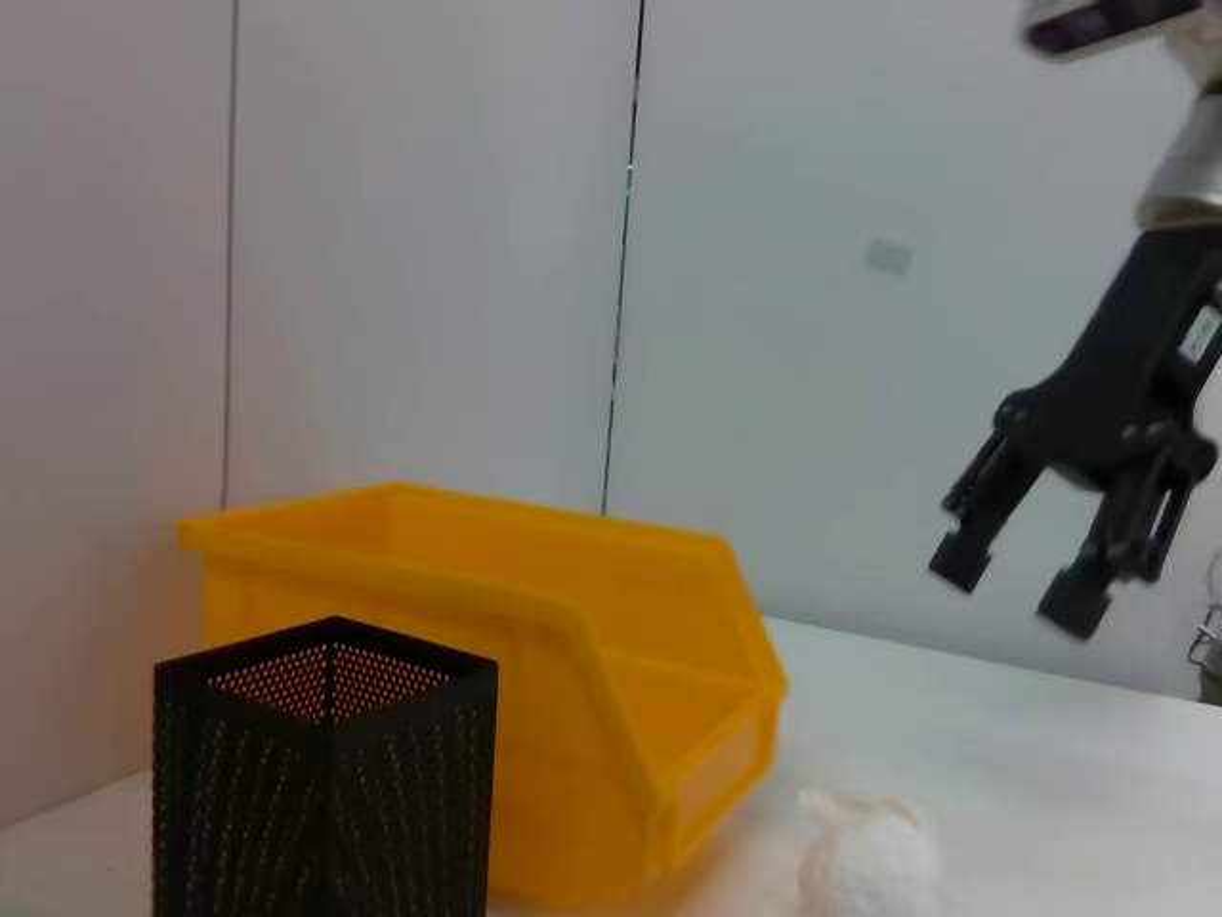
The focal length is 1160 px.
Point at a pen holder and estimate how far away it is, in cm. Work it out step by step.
Location: (327, 784)
Opposite edges: (153, 767), (493, 767)
Size in pixels = 493 - 153 = 340 px
True size ≈ 9.6 cm
Depth = focal length × true size / size in pixels = 1160 × 9.6 / 340 = 32.8 cm
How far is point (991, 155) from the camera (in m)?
0.761
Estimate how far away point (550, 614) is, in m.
0.389
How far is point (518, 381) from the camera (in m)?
0.769
